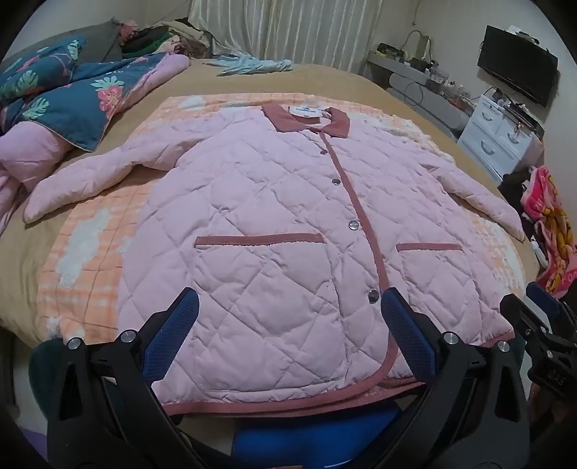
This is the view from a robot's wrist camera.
**Question:** Estimate the true distance between pixel <195, 48> and pixel <473, 289>.
**Answer:** 2601 mm

**Question:** Which is the more faraway one, pixel <473, 289> or pixel <407, 384>?
**Answer:** Pixel <473, 289>

**Question:** Which is nearer in depth, pixel <167, 241> or pixel <195, 48>?
**Answer:** Pixel <167, 241>

